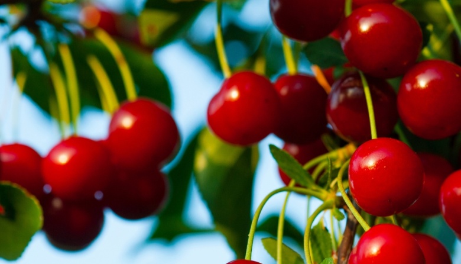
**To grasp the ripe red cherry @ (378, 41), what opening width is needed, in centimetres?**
Looks like 2.0 cm.

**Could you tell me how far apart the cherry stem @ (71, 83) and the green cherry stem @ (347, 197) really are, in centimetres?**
Roughly 15.4 cm in a straight line.

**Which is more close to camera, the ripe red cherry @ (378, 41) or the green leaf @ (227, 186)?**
The ripe red cherry sits closer.

